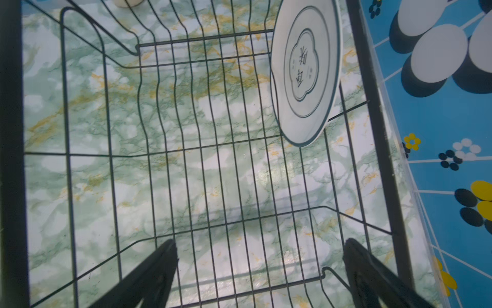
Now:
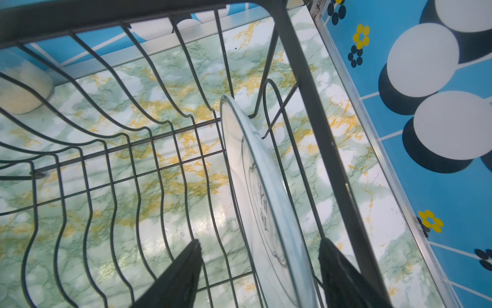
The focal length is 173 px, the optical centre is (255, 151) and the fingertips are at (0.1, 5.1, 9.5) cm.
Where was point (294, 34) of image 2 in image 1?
out of view
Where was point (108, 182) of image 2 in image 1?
[182, 66]
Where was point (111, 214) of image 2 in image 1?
[183, 89]
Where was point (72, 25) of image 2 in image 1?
out of view
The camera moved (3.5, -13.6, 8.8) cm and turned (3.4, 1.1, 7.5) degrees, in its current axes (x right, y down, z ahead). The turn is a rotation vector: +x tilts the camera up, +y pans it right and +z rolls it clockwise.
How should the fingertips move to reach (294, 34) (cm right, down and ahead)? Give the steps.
Match in image 1: out of view, so can't triangulate
Depth ≈ 8.8 cm
Right of the camera ≈ 2.0 cm
Down from the camera ≈ -5.5 cm
From the fingertips = (right, down, depth) - fingertips = (2.0, -5.5, 8.8) - (0.1, 5.1, 9.5) = (1.9, -10.6, -0.7) cm
Between the fingers? no
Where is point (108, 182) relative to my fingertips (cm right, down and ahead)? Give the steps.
Match in image 1: (182, 66)
Lens distortion: small, but non-square pixels can throw off triangulation
Depth ≈ 21.3 cm
Right of the camera ≈ -18.3 cm
Down from the camera ≈ 3.7 cm
From the fingertips = (right, down, depth) - fingertips = (-18.3, 3.7, 21.3) - (0.1, 5.1, 9.5) = (-18.4, -1.4, 11.8) cm
Between the fingers? no
